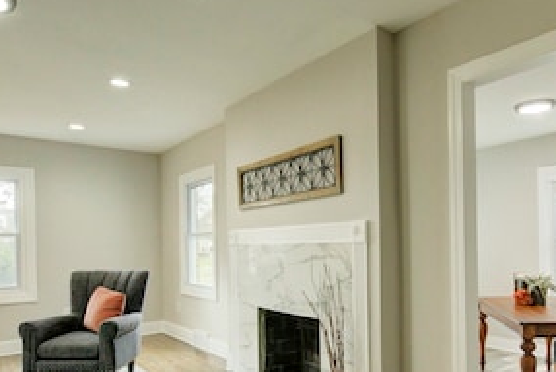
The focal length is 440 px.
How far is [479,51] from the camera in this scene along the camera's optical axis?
7.42 feet

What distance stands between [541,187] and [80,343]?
460 centimetres

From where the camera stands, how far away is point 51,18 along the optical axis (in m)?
2.82

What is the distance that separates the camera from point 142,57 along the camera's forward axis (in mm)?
3289

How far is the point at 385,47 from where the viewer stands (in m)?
2.73

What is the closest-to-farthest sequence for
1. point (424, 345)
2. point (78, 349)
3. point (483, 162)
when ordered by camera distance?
1. point (424, 345)
2. point (78, 349)
3. point (483, 162)

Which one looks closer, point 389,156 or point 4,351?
point 389,156

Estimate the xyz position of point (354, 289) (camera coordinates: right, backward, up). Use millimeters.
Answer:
(500, -2654, -656)

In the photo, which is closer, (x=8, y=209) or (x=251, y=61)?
(x=251, y=61)

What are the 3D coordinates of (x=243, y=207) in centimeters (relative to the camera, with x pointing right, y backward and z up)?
(-25, -393, -22)

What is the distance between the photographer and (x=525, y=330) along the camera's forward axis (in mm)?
2570

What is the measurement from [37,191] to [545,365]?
5.81 meters

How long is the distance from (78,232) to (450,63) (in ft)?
16.0

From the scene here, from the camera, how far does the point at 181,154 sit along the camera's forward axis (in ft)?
19.2

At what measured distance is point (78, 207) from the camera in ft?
19.0

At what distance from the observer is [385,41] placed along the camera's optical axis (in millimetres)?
2744

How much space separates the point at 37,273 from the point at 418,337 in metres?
4.63

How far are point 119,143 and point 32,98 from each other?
1656 millimetres

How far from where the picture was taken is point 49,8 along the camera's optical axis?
8.88ft

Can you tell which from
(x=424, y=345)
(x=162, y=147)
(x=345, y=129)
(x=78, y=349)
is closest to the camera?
(x=424, y=345)

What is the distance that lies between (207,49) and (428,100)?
1470mm

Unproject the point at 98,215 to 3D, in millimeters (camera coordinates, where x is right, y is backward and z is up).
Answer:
(-2155, -5895, -434)

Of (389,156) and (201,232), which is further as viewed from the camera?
(201,232)
